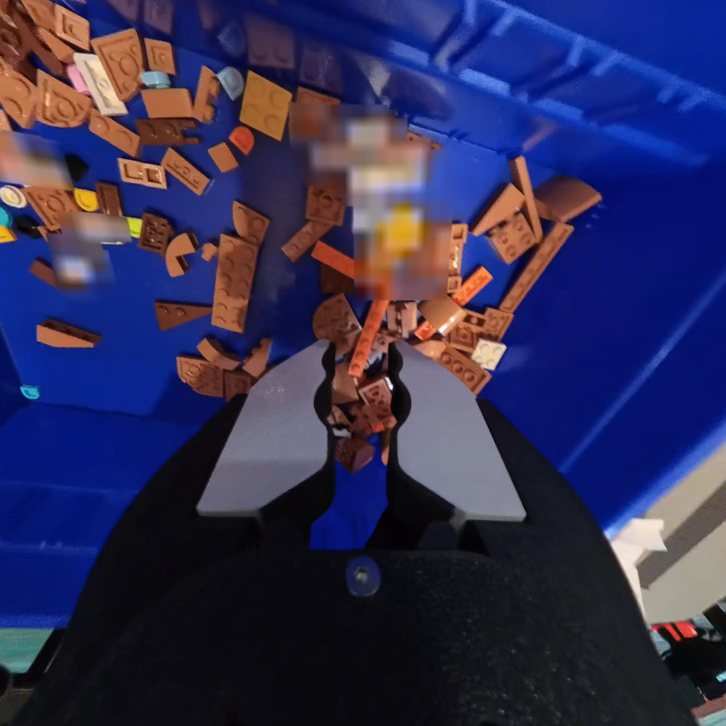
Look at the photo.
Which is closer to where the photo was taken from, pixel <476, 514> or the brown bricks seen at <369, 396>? pixel <476, 514>
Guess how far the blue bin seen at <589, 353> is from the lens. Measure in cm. 12.4 centimetres
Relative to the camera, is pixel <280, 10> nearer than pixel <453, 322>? yes
